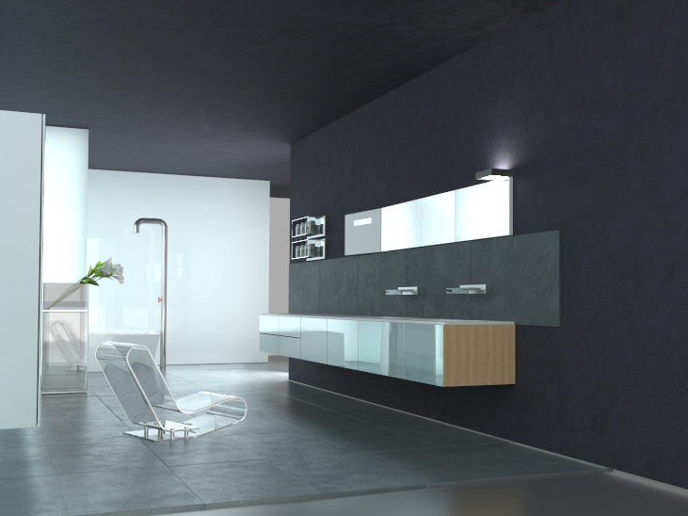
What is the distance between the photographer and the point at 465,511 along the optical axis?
198 inches

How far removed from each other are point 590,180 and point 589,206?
0.68 ft

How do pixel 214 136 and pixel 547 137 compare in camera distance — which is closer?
pixel 547 137

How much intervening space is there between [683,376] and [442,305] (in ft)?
11.0

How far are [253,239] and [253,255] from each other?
1.08 ft

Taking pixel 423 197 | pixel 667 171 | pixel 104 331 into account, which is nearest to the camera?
pixel 667 171

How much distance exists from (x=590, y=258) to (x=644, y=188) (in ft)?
2.52

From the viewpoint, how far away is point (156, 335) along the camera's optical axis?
599 inches

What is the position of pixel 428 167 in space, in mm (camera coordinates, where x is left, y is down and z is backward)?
(-924, -988, -9095)

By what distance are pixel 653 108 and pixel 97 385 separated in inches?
362

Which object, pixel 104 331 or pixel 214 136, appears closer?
pixel 214 136

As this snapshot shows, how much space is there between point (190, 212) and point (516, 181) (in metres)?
10.3

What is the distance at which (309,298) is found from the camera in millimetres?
12491

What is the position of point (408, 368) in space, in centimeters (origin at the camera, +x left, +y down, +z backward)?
(-61, 103, -776)

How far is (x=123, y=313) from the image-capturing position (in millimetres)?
16183

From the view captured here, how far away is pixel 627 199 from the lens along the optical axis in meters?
6.16

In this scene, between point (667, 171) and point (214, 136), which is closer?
point (667, 171)

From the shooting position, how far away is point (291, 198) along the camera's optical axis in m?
13.5

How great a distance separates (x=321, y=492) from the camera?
5.43m

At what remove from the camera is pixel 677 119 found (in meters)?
5.72

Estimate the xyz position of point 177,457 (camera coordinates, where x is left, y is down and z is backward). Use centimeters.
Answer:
(133, 160, -668)

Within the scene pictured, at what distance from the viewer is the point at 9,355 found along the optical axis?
5.83 m

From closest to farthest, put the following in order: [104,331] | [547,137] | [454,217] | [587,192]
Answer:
[587,192], [547,137], [454,217], [104,331]
